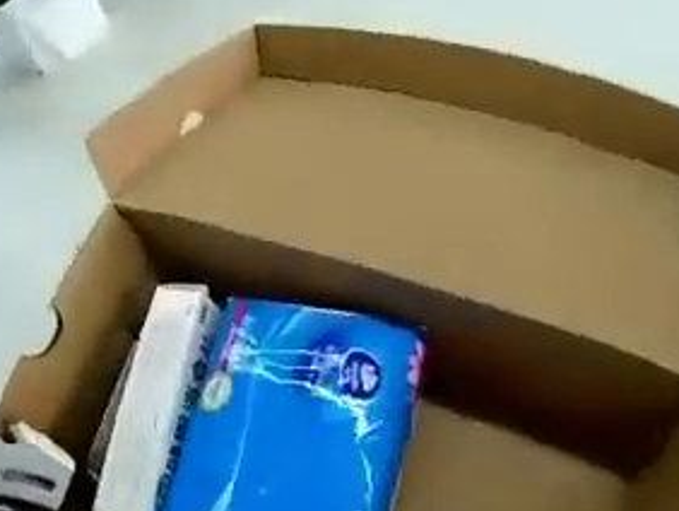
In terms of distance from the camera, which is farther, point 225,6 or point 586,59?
point 225,6

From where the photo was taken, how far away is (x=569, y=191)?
22.6cm

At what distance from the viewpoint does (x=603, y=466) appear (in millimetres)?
208

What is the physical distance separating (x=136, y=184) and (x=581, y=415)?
9.58 inches

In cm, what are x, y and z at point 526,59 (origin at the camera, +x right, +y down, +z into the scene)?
(10.3, -11.2, 25.4)

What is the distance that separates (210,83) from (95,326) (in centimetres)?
15.6

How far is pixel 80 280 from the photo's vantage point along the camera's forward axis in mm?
229

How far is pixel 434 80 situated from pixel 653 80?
225mm

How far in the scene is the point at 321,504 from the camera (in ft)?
0.571

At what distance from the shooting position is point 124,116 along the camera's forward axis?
0.782ft

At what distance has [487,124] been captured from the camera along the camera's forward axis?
0.891 ft

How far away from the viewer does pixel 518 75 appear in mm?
260

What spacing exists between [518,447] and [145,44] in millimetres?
540

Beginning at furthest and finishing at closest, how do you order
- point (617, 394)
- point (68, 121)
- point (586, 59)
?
point (68, 121) > point (586, 59) > point (617, 394)

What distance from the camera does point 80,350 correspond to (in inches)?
9.22

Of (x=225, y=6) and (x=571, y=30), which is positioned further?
(x=225, y=6)

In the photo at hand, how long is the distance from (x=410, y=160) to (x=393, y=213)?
0.043m

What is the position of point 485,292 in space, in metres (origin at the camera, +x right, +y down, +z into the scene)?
(0.054, 0.013, 0.181)

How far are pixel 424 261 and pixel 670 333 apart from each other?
0.101 m

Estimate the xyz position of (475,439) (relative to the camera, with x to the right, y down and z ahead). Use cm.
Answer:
(6.8, 8.8, 23.1)

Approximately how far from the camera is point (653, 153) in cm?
24.1

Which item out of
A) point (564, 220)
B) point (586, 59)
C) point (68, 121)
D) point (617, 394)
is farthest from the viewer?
point (68, 121)

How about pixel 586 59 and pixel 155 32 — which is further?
pixel 155 32
